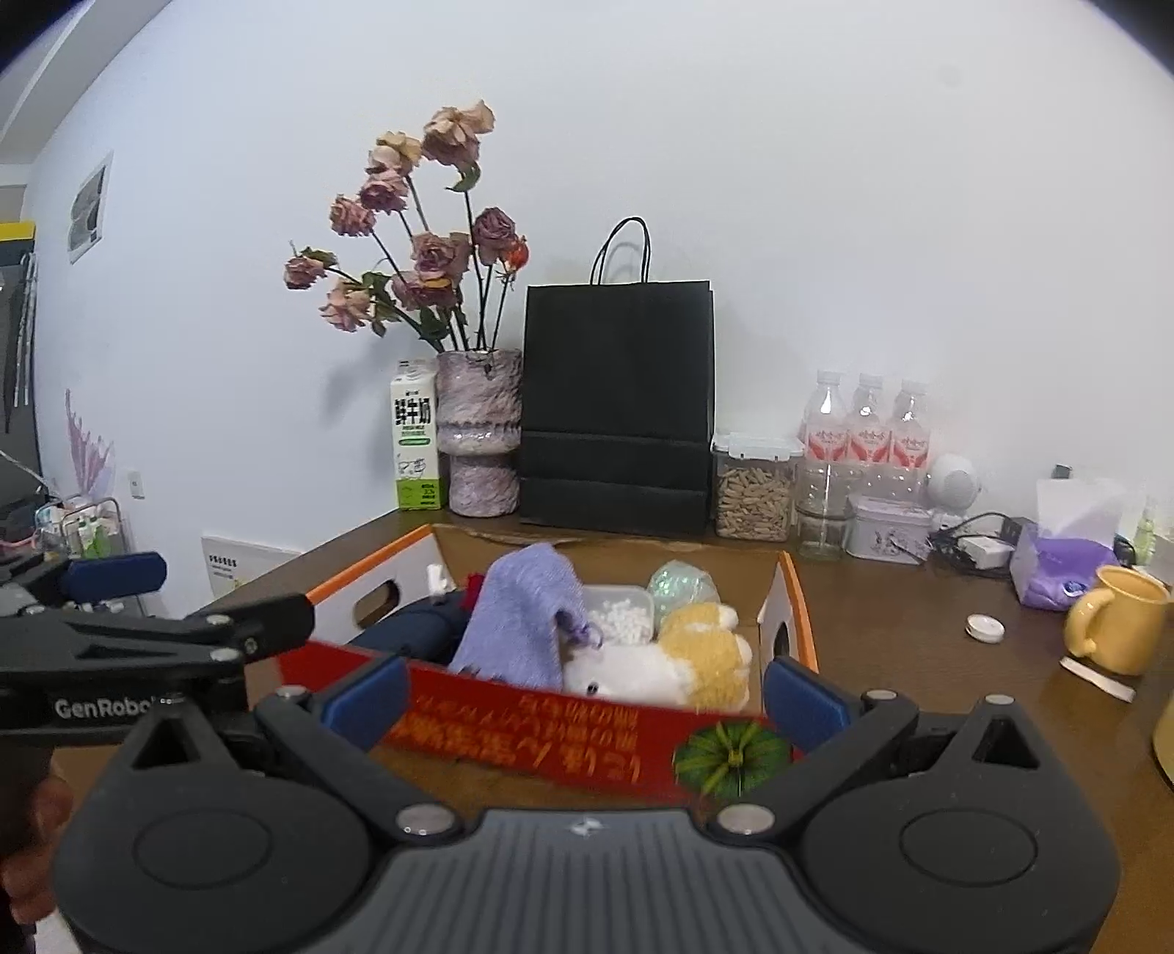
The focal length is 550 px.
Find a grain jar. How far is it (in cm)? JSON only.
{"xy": [752, 468], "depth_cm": 64.6}
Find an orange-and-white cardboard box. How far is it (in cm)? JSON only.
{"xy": [593, 743], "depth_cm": 25.7}
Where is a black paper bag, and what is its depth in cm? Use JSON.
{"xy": [617, 376], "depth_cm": 66.5}
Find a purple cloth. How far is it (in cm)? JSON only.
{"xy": [532, 594], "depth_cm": 31.0}
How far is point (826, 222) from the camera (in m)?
0.615
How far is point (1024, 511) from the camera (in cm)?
63.4
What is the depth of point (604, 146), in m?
0.664
